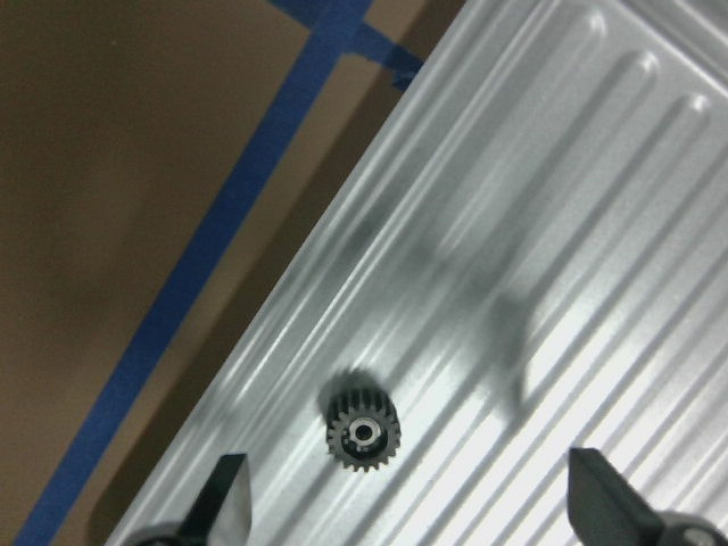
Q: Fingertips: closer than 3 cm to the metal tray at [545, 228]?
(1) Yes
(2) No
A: 2
